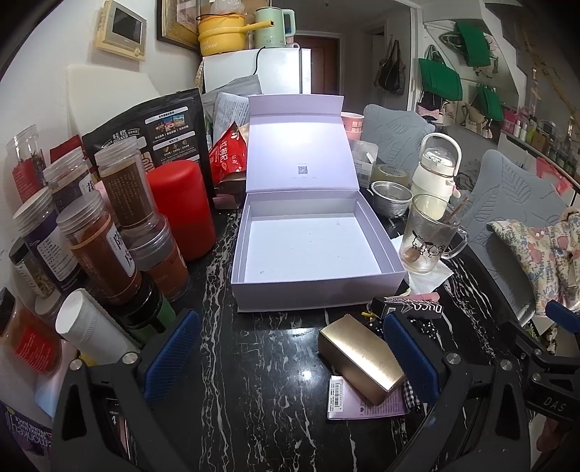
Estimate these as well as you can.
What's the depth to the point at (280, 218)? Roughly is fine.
44cm
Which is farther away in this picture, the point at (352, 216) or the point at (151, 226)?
the point at (352, 216)
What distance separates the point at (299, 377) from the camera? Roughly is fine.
22cm
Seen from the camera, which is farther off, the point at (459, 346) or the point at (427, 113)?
the point at (427, 113)
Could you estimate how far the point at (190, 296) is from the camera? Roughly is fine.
30cm
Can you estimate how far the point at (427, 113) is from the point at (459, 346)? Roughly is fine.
195cm
